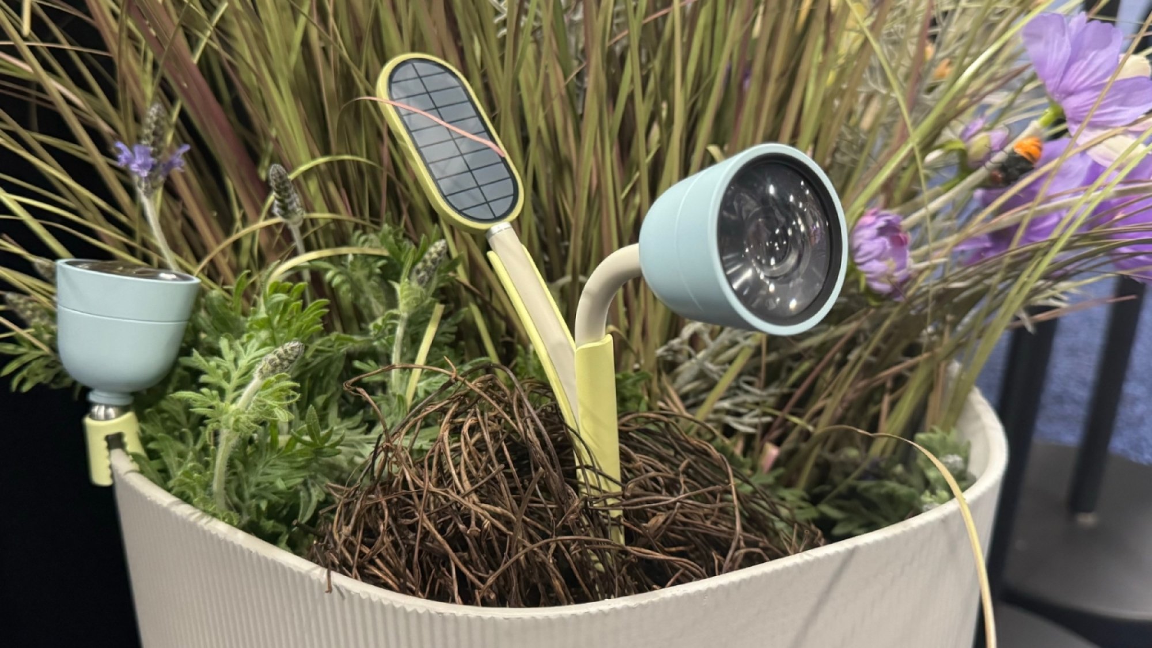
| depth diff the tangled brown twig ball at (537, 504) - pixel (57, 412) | -21 centimetres |
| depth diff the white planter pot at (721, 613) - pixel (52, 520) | -28 centimetres |
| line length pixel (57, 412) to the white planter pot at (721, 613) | 49 centimetres |
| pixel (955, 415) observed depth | 60 centimetres |
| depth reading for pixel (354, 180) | 61 centimetres |
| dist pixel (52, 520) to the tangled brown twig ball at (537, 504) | 41 centimetres |
